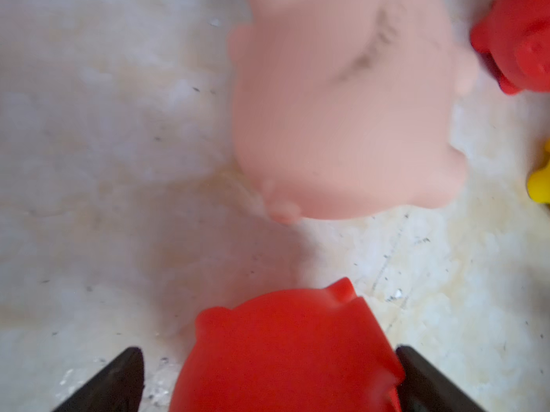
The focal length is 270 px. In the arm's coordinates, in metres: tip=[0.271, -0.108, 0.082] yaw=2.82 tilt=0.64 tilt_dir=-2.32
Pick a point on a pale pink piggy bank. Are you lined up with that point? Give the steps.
Pale pink piggy bank: pixel (353, 66)
Where the gripper would land, going straight down: (266, 361)
Gap right in the picture ≈ 0.024 m
Gap up in the picture ≈ 0.095 m
Picture right, in the arm's axes = (cos(yaw), sin(yaw)) = (cos(2.82), sin(2.82)) = (-0.949, 0.316)
Picture up, in the arm's axes = (-sin(yaw), cos(yaw)) = (-0.316, -0.949)
Move = gap right · picture right + gap up · picture up = 0.024 · (-0.949, 0.316) + 0.095 · (-0.316, -0.949) = (-0.053, -0.083) m
Goal = tip + move = (0.271, -0.108) + (-0.053, -0.083) = (0.218, -0.191) m
Length of the move = √((-0.053)² + (-0.083)²) = 0.098 m
Lined up (within 0.02 m)? 0.098 ≥ 0.02, so no
